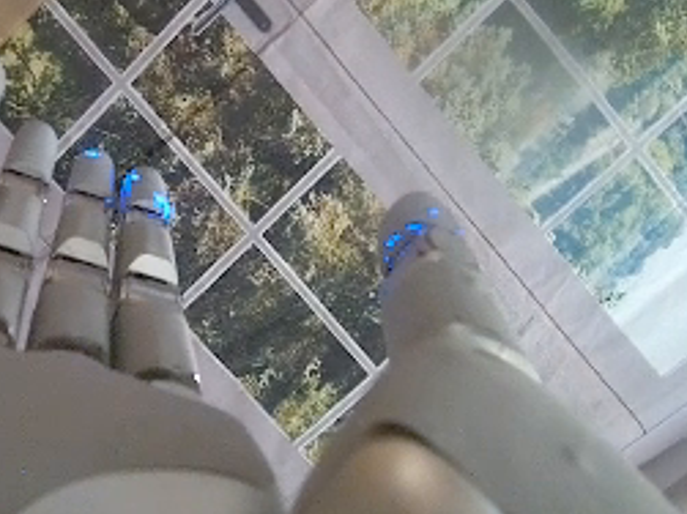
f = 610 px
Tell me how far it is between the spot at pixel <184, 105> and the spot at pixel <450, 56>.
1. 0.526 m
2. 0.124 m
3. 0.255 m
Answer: 3
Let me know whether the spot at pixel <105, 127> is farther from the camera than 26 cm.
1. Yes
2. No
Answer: 1
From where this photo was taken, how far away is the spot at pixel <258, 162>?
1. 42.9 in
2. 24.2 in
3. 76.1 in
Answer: 2
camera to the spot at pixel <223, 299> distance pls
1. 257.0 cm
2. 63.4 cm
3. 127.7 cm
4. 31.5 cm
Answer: 2
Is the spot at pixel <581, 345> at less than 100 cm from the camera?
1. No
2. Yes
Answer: 2
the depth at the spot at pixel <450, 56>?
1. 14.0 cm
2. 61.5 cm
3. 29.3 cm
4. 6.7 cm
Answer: 2
